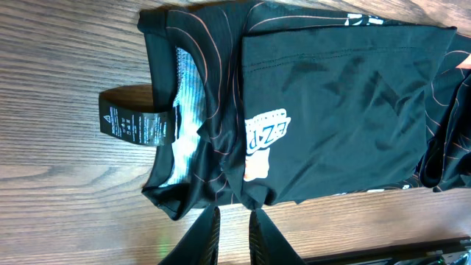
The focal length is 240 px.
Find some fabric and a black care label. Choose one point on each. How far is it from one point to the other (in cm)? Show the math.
Fabric: at (341, 83), depth: about 18.2 cm
Black care label: at (146, 129), depth: about 15.6 cm
Offset in the image plane: about 14.3 cm
Depth offset = 18.2 - 15.6 = 2.6 cm
Total distance = sqrt(offset in the image plane^2 + depth offset^2) = sqrt(14.3^2 + 2.6^2) = 14.5 cm
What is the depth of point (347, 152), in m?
0.228
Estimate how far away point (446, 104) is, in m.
0.231
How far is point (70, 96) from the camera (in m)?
0.146
